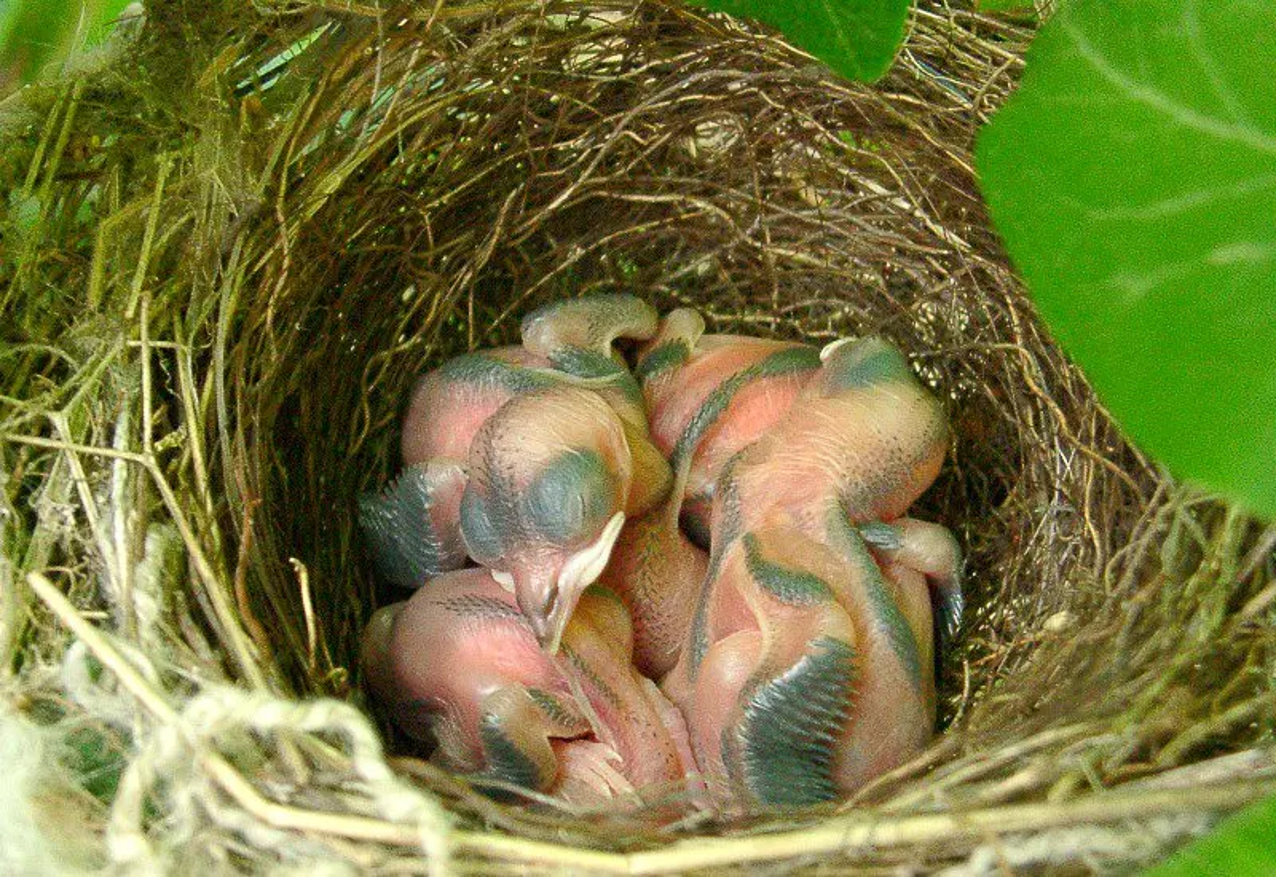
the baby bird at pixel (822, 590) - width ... 3.0 cm
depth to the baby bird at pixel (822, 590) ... 20.3 cm
